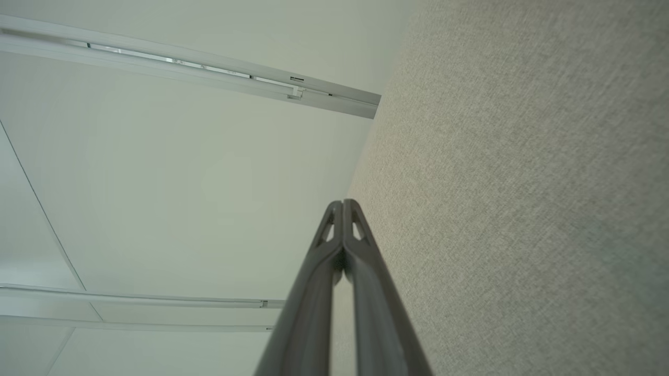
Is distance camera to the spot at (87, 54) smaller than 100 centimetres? yes
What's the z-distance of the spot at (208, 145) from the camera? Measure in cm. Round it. 74 centimetres
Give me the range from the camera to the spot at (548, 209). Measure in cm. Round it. 13 centimetres
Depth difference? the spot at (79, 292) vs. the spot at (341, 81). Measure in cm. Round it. 28 centimetres
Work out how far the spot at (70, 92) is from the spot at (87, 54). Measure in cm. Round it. 12 centimetres
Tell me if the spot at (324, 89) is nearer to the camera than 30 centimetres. no
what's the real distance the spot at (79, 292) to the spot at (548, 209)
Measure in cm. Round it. 148 centimetres
